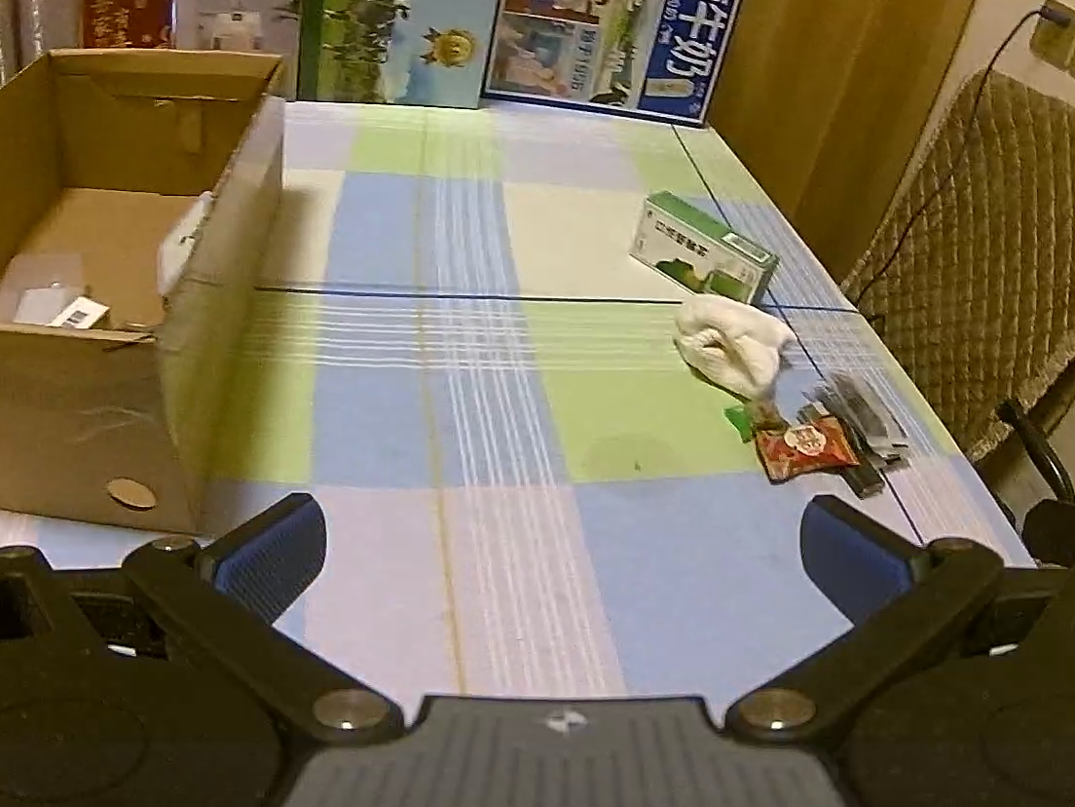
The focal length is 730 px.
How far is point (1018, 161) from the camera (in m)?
0.861
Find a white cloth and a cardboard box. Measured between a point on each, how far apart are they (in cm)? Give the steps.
White cloth: pixel (726, 341), depth ≈ 49.3 cm
Cardboard box: pixel (88, 156), depth ≈ 50.9 cm
Offset in the image plane ≈ 53.8 cm
Depth offset = 50.9 - 49.3 = 1.6 cm
Total distance = √(offset in the image plane² + depth offset²) = √(53.8² + 1.6²) = 53.8 cm
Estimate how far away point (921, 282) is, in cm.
102.7
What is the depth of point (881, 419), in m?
0.472
